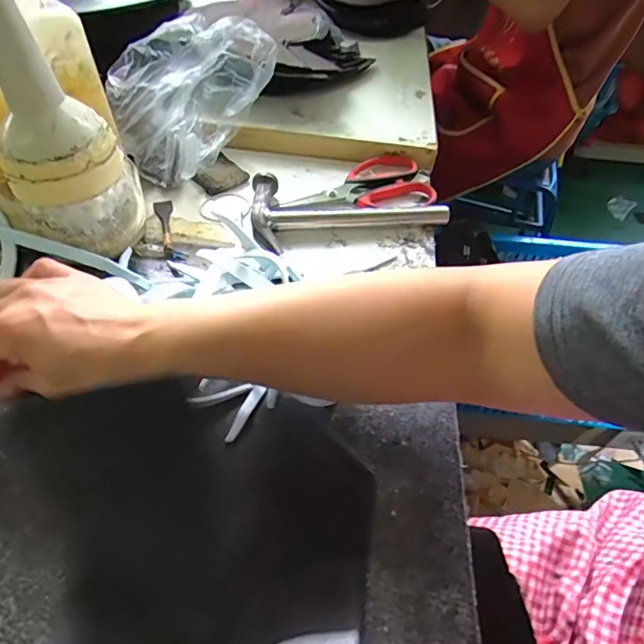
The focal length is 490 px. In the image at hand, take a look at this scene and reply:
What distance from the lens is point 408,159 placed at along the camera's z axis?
593mm

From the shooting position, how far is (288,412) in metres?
0.370

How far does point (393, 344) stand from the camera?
30.4 cm

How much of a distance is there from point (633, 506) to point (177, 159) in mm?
564

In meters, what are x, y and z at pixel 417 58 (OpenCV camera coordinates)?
(0.140, -0.386, 0.719)

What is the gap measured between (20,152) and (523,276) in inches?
15.23

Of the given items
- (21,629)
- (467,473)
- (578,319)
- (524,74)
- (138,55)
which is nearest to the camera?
(578,319)

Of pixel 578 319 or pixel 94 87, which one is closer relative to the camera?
pixel 578 319

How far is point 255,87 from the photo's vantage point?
0.542 meters

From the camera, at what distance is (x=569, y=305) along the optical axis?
24.0 cm

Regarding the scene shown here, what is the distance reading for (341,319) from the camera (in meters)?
0.304

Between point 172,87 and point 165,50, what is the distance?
0.035 meters

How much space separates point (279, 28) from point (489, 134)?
50.4 centimetres

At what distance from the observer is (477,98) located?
962mm

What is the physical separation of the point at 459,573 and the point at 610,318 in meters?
0.189

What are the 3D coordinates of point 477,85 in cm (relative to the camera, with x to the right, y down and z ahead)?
(30.0, -45.5, 94.5)

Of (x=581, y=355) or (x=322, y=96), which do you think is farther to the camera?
(x=322, y=96)

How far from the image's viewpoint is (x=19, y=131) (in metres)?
0.382

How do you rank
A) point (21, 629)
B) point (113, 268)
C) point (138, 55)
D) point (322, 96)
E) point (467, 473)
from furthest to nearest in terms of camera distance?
point (467, 473)
point (322, 96)
point (138, 55)
point (113, 268)
point (21, 629)

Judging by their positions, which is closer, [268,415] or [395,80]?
[268,415]

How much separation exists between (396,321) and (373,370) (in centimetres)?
3.9

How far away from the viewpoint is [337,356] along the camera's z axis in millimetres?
316

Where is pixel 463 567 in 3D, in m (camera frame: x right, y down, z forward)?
(0.090, 0.156, 0.313)
